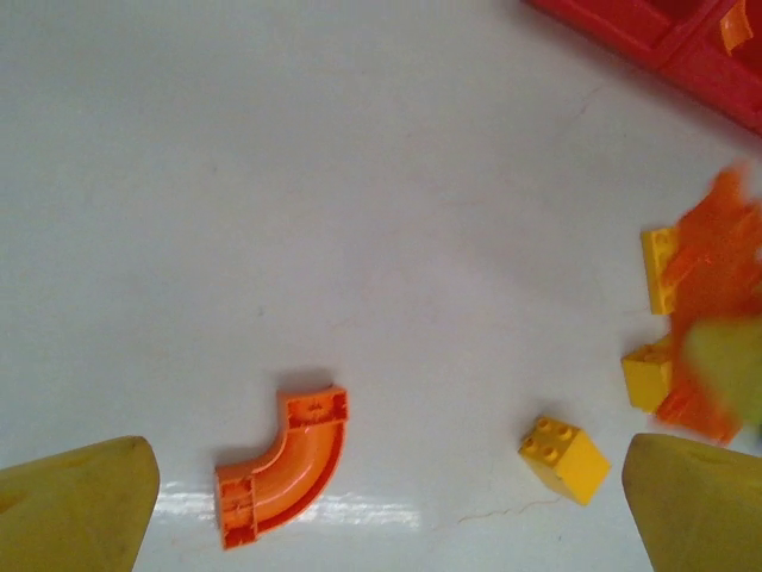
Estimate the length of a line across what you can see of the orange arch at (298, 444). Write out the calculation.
True size ~ 8.5 cm
Endpoints: (222, 539), (343, 389)
Apparent size = sqrt((343 - 222)**2 + (539 - 389)**2) = 193 px
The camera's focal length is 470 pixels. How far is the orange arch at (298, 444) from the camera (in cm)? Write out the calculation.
Depth = focal length * true size / apparent size = 470 * 8.5 / 193 = 20.7 cm
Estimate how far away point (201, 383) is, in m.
0.220
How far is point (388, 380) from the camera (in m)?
0.261
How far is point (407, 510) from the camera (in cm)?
26.6
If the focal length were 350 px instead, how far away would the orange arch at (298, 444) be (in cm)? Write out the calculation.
Depth = focal length * true size / apparent size = 350 * 8.5 / 193 = 15.4 cm
